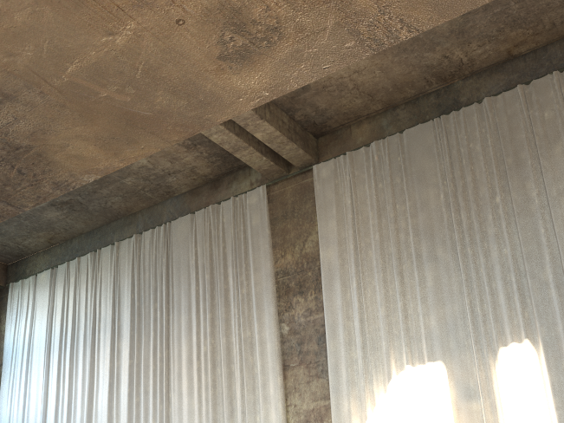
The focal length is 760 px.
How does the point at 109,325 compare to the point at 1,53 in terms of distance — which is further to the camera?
the point at 109,325

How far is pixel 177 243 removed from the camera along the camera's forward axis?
1587 cm

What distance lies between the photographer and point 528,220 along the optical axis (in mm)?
11647

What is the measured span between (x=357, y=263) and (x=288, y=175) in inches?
102

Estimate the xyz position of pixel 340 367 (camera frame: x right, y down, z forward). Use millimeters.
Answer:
(989, 2624, 12590)

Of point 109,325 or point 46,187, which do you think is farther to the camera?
point 109,325

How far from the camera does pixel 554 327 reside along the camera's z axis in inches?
426

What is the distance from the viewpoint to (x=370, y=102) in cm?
1398

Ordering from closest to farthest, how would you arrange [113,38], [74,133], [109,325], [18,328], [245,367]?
[113,38], [74,133], [245,367], [109,325], [18,328]

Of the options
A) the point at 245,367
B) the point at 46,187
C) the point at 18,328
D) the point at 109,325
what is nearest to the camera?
the point at 46,187

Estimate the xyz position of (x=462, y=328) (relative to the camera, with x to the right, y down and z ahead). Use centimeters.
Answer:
(279, 180, 1160)

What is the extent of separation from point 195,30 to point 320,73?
742mm

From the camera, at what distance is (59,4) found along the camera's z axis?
145 inches

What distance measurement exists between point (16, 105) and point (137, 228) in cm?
1282

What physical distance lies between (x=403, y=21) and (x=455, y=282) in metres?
8.59

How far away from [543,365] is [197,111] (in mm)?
8080

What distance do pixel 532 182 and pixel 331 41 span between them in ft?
28.4

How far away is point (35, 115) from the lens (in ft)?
14.6

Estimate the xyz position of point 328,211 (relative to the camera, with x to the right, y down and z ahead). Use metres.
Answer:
(0.86, 0.00, 13.92)

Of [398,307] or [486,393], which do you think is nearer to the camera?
[486,393]

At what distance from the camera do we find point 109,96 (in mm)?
4316

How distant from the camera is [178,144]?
1486 cm

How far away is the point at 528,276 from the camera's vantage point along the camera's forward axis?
1129 centimetres
